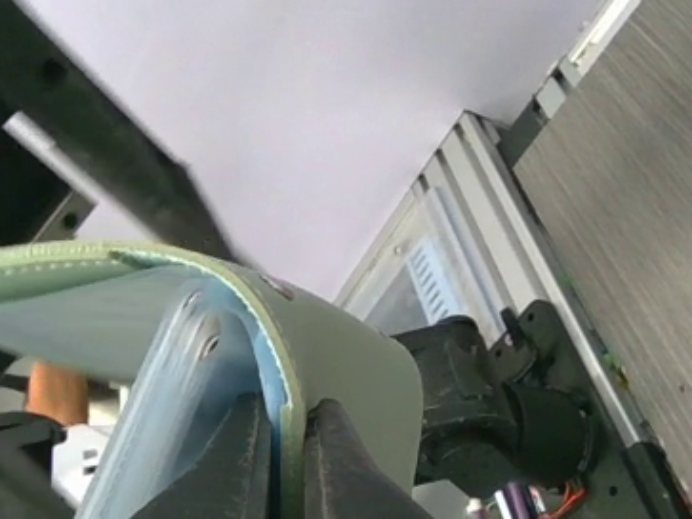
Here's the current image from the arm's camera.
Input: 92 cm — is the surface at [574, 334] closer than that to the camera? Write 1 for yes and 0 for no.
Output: 1
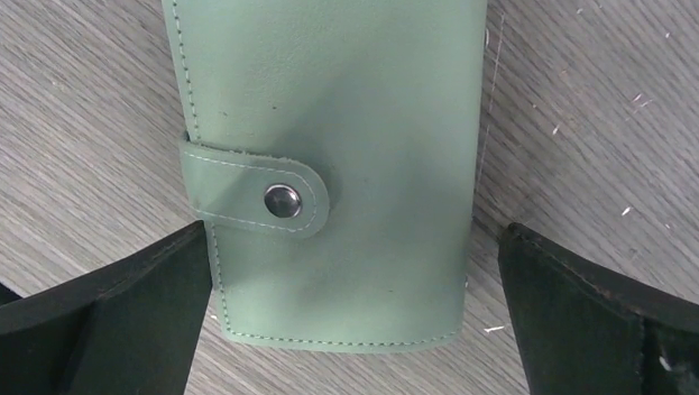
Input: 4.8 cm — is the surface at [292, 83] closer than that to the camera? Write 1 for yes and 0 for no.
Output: 0
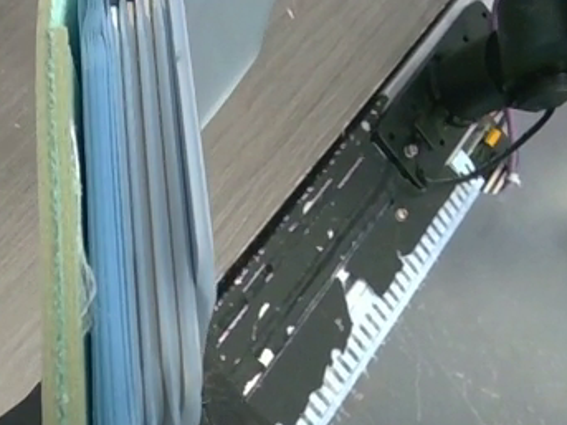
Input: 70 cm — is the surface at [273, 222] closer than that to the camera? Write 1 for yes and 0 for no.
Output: 1
